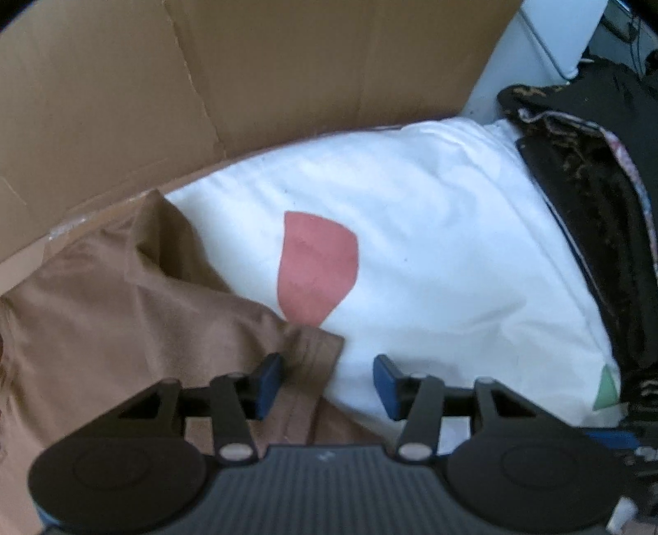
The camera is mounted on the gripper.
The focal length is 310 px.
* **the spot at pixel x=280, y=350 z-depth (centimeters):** 14.3
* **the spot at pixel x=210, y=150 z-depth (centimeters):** 21.7
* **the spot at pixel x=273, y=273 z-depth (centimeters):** 17.0
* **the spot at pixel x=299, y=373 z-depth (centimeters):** 14.0
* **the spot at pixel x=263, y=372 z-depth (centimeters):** 10.9
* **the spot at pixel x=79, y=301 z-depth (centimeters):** 16.5
